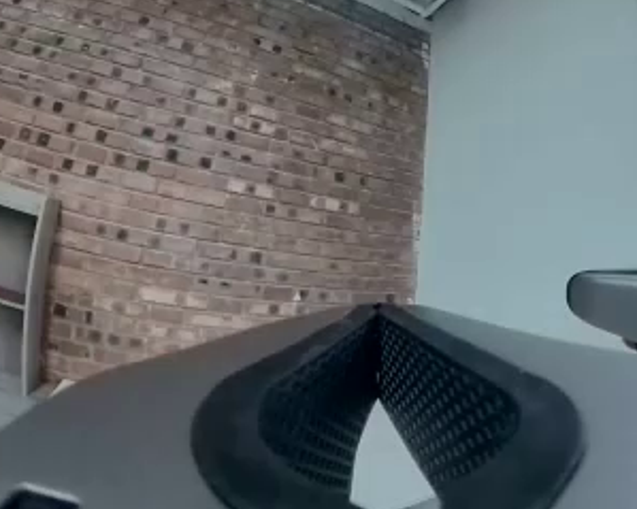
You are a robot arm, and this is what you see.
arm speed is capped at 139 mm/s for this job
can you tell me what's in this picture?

a gripper with dark textured fingers is in front of a brick wall that meets a plain pale wall, with part of a grey shelf-like frame off to one side.

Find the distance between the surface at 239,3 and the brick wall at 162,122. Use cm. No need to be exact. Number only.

59

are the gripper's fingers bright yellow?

no, they're black

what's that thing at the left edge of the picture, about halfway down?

it looks like part of a grey piece of furniture with a shelf.

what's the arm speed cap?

139 mm/s

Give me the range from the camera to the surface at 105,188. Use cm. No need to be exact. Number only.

96

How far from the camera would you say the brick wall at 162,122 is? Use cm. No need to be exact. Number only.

100

